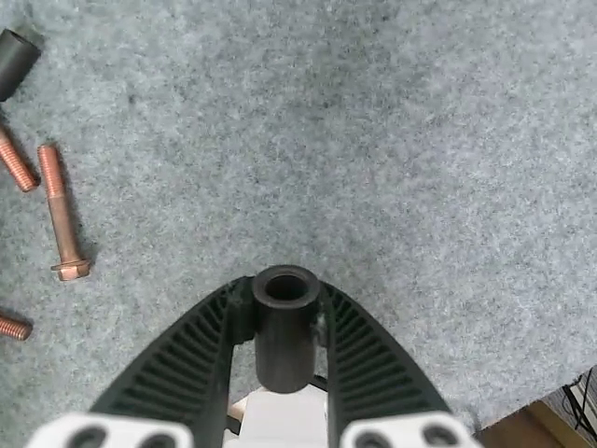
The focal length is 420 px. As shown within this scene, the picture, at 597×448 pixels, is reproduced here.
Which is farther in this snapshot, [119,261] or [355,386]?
[119,261]

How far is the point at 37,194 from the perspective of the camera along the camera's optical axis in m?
0.24

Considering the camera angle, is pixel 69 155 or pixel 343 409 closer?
pixel 343 409

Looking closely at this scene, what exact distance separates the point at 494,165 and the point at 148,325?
0.730 feet

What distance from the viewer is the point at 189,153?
240 millimetres

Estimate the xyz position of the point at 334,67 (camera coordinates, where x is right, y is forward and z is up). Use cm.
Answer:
(1.5, 23.5, 8.7)

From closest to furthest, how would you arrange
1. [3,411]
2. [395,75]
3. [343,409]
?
1. [343,409]
2. [395,75]
3. [3,411]

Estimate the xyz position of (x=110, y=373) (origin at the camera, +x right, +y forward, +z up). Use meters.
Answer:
(-0.119, 0.255, -0.090)

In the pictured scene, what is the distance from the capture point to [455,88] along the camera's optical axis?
9.33 inches

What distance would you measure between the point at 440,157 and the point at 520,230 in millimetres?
63

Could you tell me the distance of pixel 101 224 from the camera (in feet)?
0.80

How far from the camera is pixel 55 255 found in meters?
0.25

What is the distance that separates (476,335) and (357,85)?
16.2 cm

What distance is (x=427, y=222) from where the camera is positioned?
0.24 meters

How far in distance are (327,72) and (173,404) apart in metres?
0.20

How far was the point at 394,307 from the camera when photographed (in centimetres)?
25.0

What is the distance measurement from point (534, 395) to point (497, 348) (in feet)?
0.12

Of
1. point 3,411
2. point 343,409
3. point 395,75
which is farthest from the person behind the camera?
point 3,411

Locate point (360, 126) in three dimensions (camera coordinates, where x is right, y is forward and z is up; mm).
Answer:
(30, 239, 56)

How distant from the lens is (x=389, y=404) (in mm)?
83

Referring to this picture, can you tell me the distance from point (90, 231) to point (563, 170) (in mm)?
275

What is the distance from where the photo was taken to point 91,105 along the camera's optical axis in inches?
9.30

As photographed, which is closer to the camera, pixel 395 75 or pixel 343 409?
pixel 343 409
